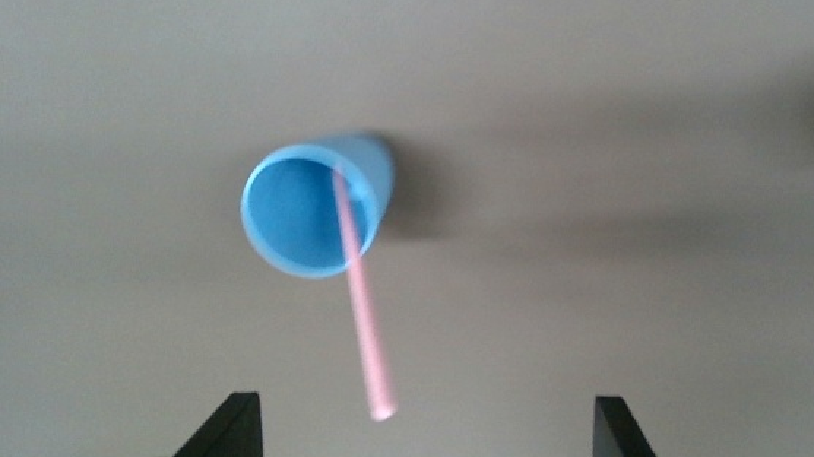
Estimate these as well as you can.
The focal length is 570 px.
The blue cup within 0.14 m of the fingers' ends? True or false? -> false
